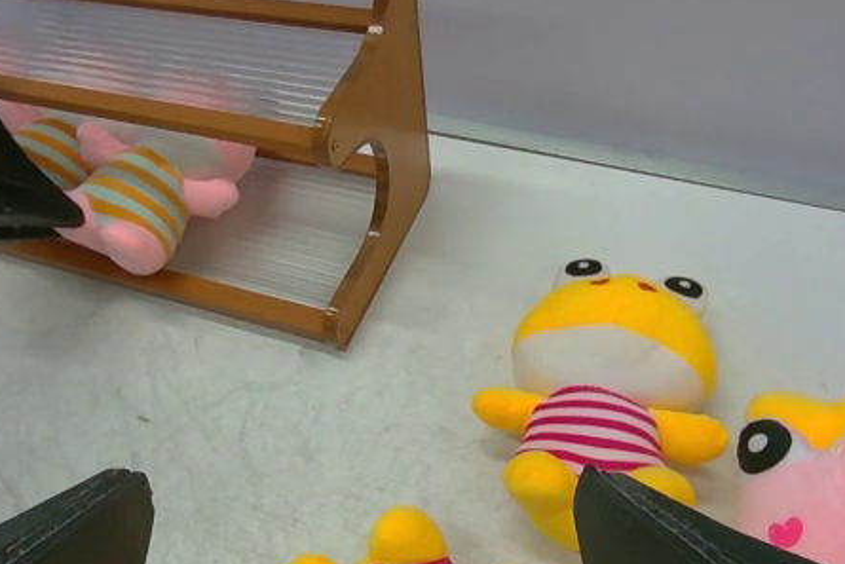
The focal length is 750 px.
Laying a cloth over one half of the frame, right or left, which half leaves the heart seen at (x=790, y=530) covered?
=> right
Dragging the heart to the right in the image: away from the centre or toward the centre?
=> away from the centre
